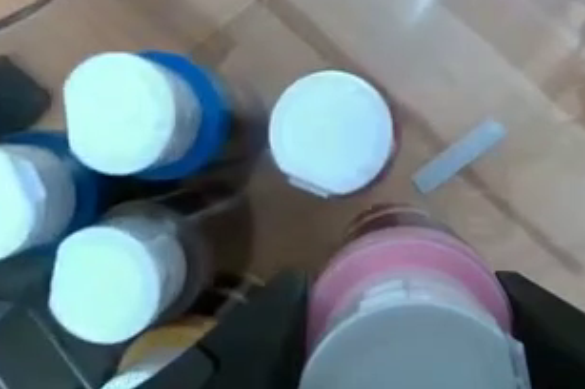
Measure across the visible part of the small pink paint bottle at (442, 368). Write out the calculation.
True span ≈ 2.7 cm
Edges: (303, 368), (526, 368)
Apparent span = 526 - 303 = 223 px
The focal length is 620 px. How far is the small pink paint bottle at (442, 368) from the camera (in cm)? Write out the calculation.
Depth = focal length * true span / apparent span = 620 * 2.7 / 223 = 7.5 cm
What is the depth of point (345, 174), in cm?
13.3
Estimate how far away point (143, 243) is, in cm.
13.8
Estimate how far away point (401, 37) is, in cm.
23.2
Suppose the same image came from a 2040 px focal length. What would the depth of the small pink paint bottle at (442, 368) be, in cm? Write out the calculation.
Depth = focal length * true span / apparent span = 2040 * 2.7 / 223 = 24.7 cm
